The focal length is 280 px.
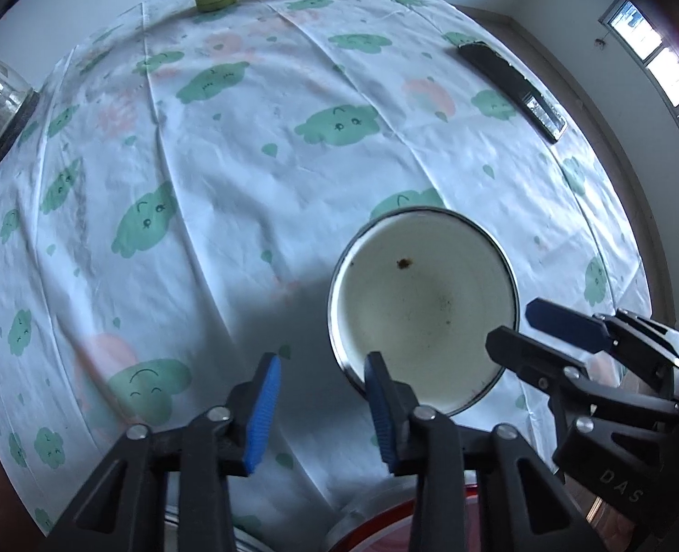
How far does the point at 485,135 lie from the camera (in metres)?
0.21

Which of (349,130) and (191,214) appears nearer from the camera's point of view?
(191,214)

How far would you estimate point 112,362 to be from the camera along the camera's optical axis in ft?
0.47

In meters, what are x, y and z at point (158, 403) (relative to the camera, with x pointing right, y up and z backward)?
(-0.120, -0.084, -0.144)

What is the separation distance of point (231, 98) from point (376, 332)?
8.60 inches

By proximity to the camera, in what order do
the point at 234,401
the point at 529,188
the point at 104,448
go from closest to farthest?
the point at 234,401 < the point at 104,448 < the point at 529,188

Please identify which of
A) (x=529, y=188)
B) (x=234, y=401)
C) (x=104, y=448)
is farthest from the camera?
(x=529, y=188)

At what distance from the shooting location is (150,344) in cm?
15.2

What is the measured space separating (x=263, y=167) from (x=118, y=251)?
0.412 feet

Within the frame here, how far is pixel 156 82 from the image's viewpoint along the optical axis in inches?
7.48

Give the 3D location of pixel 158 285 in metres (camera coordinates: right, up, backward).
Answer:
(-0.121, -0.005, -0.159)

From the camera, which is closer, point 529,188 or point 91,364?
point 91,364

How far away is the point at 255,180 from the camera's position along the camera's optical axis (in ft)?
0.59

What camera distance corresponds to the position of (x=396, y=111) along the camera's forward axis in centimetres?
20.2

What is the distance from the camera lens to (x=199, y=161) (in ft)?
0.58

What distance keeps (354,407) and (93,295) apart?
207 millimetres

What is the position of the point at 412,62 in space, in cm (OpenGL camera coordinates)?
(7.8, 22.0, -22.0)

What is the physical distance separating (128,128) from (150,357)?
0.683ft

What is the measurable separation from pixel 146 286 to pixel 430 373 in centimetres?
19.6

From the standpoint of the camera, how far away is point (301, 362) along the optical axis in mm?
161

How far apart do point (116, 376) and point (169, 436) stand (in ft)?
0.44

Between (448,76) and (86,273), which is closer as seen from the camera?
(86,273)

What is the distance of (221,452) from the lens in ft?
0.20
